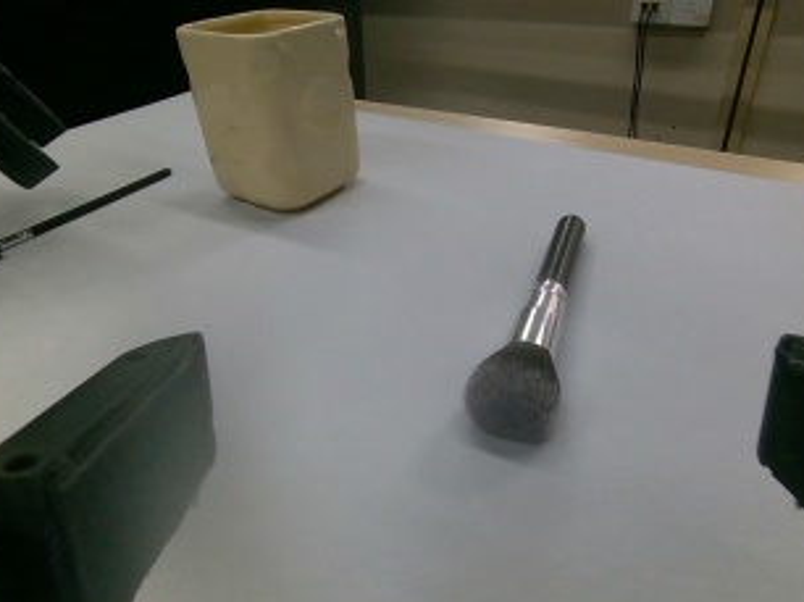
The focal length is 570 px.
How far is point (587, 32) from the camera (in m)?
1.370
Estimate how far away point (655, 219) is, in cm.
34.3
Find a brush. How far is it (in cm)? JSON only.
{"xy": [513, 390], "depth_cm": 19.8}
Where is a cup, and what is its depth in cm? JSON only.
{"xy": [264, 59], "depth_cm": 31.5}
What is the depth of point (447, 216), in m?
0.360
